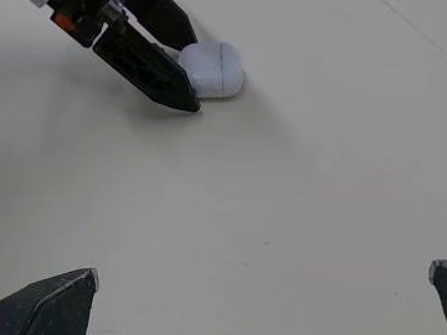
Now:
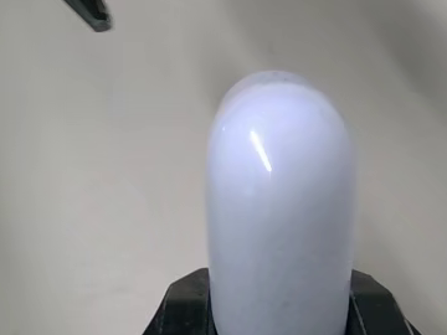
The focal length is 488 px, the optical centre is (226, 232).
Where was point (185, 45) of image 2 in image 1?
[194, 157]
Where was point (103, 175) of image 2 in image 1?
[109, 239]
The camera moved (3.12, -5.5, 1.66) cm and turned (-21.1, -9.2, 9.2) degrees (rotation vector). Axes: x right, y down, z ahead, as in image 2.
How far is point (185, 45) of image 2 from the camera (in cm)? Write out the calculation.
Same point in image 1: (194, 157)
Lens distortion: small
Without the rotation = (194, 157) rotated by (21.1, 9.2, -9.2) degrees = (245, -47)
Shift in y = -47 - 45 = -92 px
Pixels from centre = -47 - 232 = -279 px
Depth = (focal length * move down - pixels from centre * move ahead) / shift = (488 * (-5.5) - (-279) * 1.66) / (-92) = (-2684 - (-463.14)) / (-92) = -2220.86 / (-92) = 24.1 cm
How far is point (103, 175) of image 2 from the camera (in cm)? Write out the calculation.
Same point in image 1: (109, 239)
Lens distortion: small
Without the rotation = (109, 239) rotated by (21.1, 9.2, -9.2) degrees = (173, 68)
Shift in y = 68 - 175 = -107 px
Pixels from centre = 68 - 232 = -164 px
Depth = (focal length * move down - pixels from centre * move ahead) / shift = (488 * (-5.5) - (-164) * 1.66) / (-107) = (-2684 - (-272.24)) / (-107) = -2411.76 / (-107) = 22.5 cm
